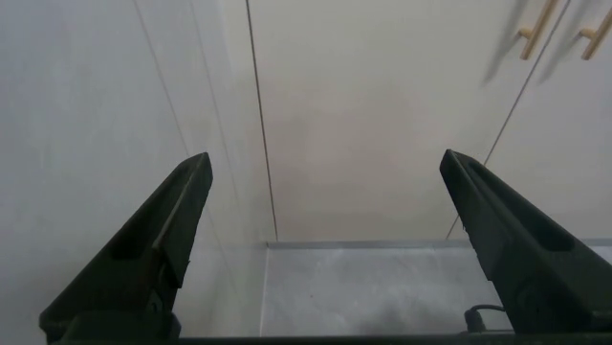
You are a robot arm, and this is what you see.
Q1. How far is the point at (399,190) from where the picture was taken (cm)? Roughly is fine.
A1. About 66 centimetres from the camera.

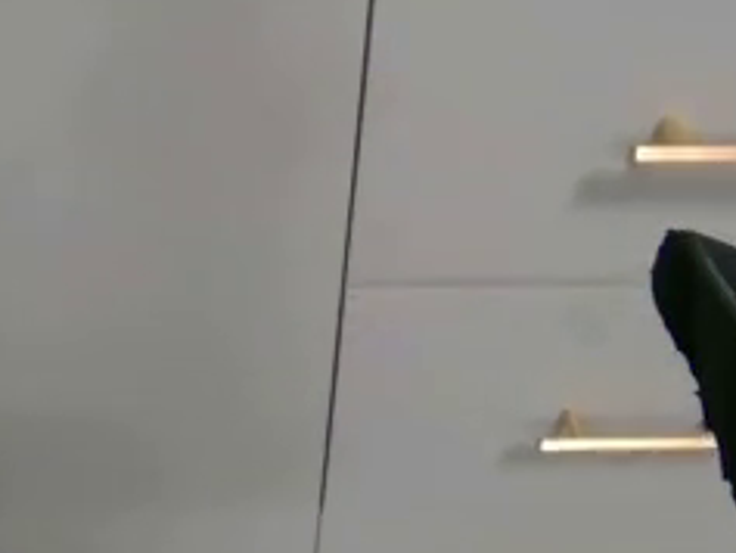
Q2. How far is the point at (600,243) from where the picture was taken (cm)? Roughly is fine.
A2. About 51 centimetres from the camera.

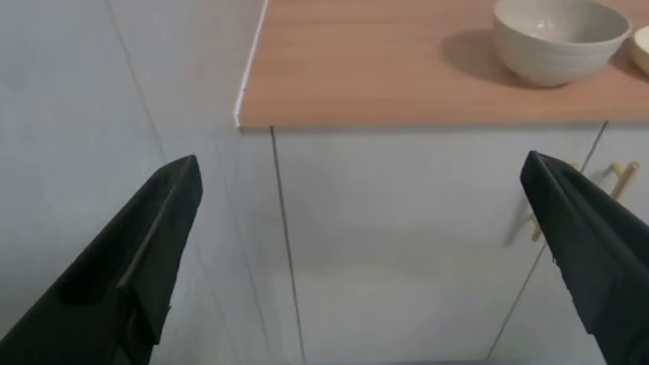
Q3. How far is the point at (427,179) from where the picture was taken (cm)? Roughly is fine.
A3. About 48 centimetres from the camera.

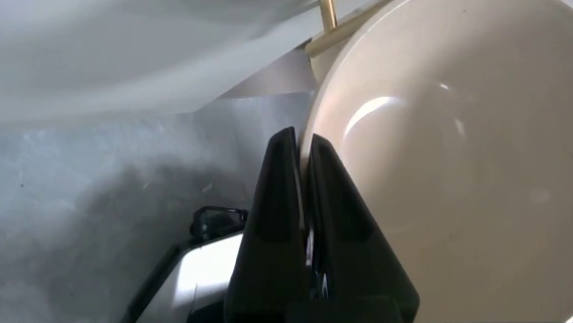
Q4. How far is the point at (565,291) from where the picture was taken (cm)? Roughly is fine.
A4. About 16 centimetres from the camera.

